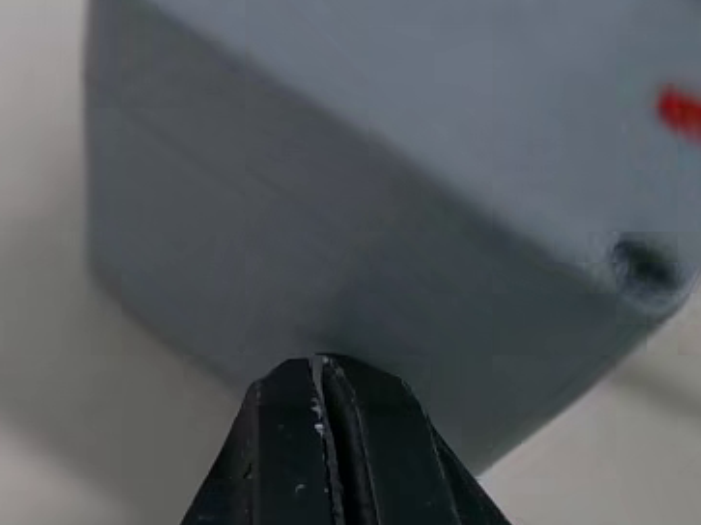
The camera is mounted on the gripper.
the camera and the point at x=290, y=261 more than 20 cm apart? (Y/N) N
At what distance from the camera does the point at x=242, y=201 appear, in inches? It's 3.4 in away.
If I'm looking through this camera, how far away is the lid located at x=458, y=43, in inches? The camera is 3.5 in from the lid located at x=458, y=43.
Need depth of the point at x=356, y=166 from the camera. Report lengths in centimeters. That's 7.7 cm.
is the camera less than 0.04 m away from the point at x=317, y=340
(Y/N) N
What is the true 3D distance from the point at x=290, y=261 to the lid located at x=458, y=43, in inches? About 1.2 in apart.
